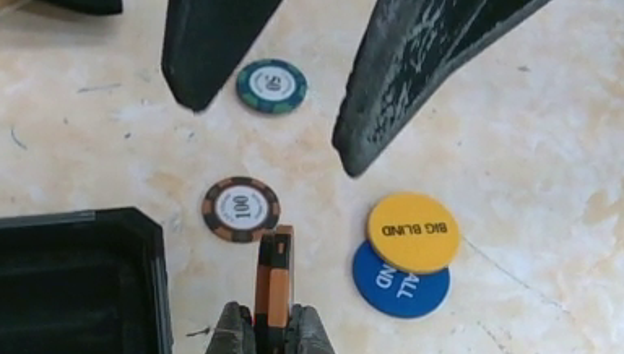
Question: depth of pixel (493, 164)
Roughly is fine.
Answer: I'd say 16 in.

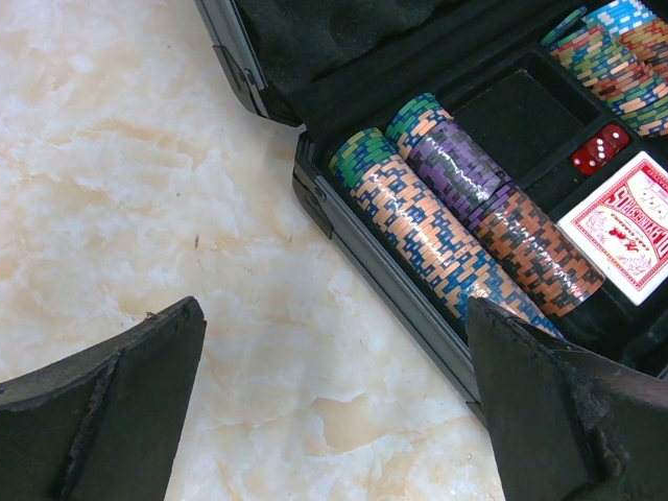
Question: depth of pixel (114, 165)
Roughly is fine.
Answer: I'd say 11 in.

